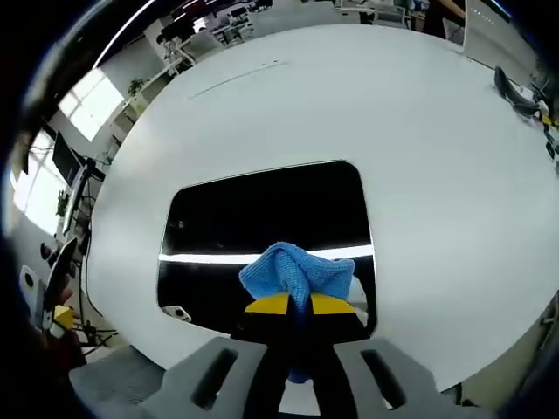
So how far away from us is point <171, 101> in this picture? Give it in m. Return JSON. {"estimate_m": 0.464}
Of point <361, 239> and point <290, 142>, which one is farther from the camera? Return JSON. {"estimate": "point <290, 142>"}
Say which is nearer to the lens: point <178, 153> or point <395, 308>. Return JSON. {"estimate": "point <395, 308>"}
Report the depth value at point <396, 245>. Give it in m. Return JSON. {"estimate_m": 0.128}
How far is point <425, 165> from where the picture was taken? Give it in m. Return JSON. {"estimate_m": 0.146}
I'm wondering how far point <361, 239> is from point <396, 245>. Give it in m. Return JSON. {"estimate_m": 0.031}
